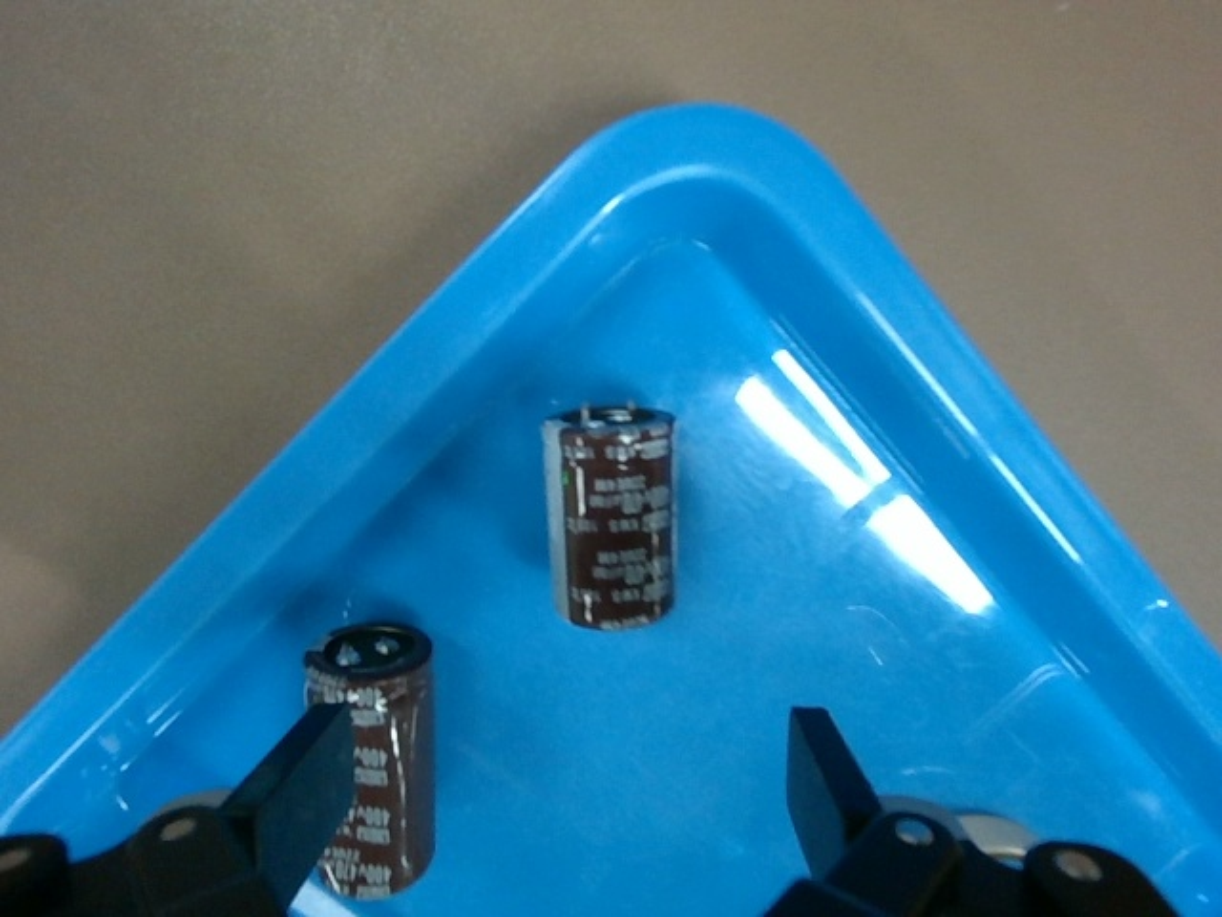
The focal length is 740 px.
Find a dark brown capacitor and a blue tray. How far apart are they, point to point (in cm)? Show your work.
Dark brown capacitor: pixel (608, 457), depth ~ 15.5 cm
Blue tray: pixel (898, 562), depth ~ 19.6 cm
Difference across the image ~ 8.1 cm
Depth difference = 19.6 - 15.5 = 4.1 cm
Straight-line distance = sqrt(difference across the image**2 + depth difference**2) = sqrt(8.1**2 + 4.1**2) = 9.1 cm
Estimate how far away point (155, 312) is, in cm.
16.8
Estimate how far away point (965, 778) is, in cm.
21.5
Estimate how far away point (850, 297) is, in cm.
15.3
